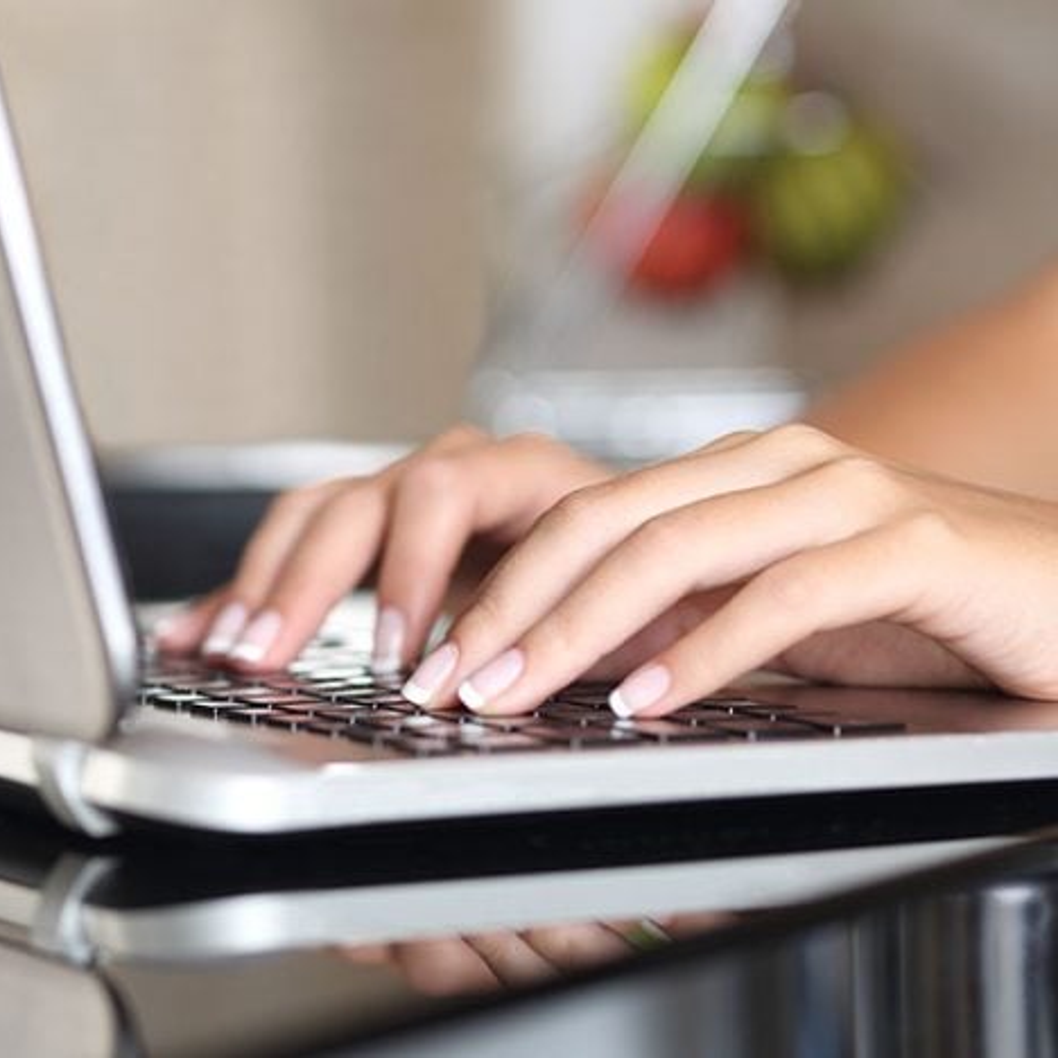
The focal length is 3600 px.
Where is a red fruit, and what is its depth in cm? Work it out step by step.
Pixel: (683, 245)
Edges: (606, 263), (744, 231)
Size in pixels = sqrt((744 - 606)**2 + (263 - 231)**2) = 142 px
Physical size ~ 8.0 cm
Depth = focal length * physical size / size in pixels = 3600 * 8.0 / 142 = 202.8 cm
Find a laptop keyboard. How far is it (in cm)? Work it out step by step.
Pixel: (426, 735)
Edges: (141, 688), (900, 729)
Size in pixels = sqrt((900 - 141)**2 + (729 - 688)**2) = 760 px
Physical size ~ 14.0 cm
Depth = focal length * physical size / size in pixels = 3600 * 14.0 / 760 = 66.3 cm
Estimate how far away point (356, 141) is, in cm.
232.7
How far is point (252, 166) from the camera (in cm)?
227.2
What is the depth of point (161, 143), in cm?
222.0
